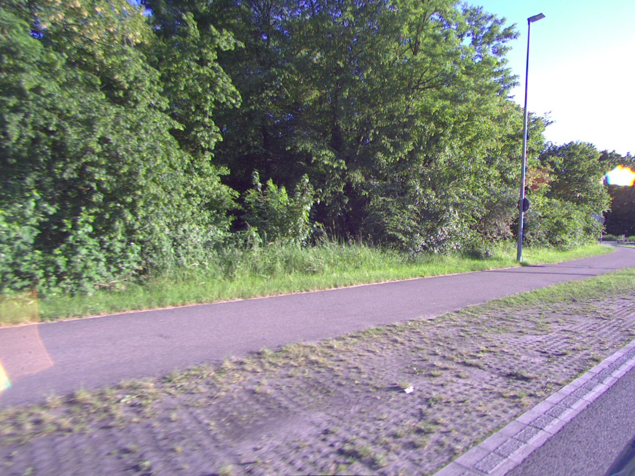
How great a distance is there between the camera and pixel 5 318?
5.68 metres

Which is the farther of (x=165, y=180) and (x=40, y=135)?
(x=165, y=180)

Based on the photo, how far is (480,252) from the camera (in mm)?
16361

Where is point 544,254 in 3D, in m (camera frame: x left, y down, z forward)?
(-10.88, 0.78, 18.41)

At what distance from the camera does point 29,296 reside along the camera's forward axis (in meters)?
6.50

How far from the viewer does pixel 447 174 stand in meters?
14.2

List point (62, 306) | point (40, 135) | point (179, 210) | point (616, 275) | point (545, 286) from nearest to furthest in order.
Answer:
1. point (62, 306)
2. point (40, 135)
3. point (179, 210)
4. point (545, 286)
5. point (616, 275)

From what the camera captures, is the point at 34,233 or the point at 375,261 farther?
the point at 375,261

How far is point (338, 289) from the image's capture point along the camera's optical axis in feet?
29.6

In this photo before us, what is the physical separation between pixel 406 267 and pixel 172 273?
21.4 feet

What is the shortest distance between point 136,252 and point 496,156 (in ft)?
62.1

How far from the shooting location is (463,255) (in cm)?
1567

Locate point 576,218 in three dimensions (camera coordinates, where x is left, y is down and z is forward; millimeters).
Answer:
(-16527, -1195, 24362)

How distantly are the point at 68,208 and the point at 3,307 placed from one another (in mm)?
2517

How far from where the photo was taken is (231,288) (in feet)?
26.6

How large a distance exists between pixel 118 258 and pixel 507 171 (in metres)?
19.1

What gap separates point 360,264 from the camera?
37.9 feet

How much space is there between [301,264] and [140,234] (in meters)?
3.99

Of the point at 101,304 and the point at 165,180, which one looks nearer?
the point at 101,304

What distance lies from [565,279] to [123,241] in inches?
483

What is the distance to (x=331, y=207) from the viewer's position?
16243mm

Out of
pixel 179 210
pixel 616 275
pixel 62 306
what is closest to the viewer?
pixel 62 306

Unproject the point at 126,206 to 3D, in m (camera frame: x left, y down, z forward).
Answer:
(3.71, -0.60, 7.85)
